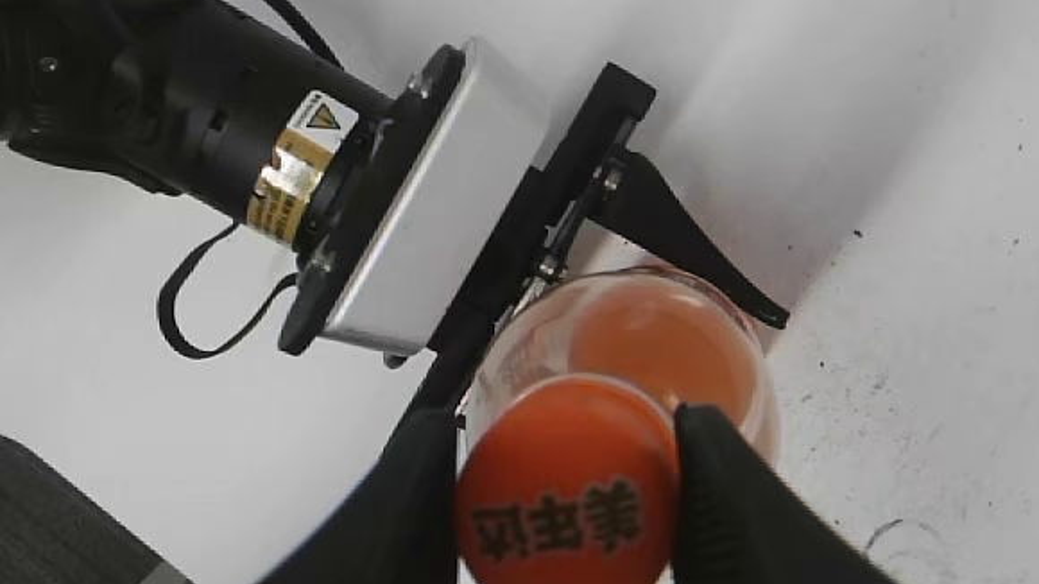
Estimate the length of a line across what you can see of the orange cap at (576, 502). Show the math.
Physical size: about 2.7 cm
Endpoints: (455, 502), (676, 502)
Size in pixels = 676 - 455 = 221 px
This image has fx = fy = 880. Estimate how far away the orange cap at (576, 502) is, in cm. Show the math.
Distance = focal length * physical size / size in pixels = 880 * 2.7 / 221 = 10.8 cm
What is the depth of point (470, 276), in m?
0.249
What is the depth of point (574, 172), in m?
0.266
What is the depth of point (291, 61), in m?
0.256
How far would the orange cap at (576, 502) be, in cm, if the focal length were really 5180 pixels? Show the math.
Distance = focal length * physical size / size in pixels = 5180 * 2.7 / 221 = 63.3 cm
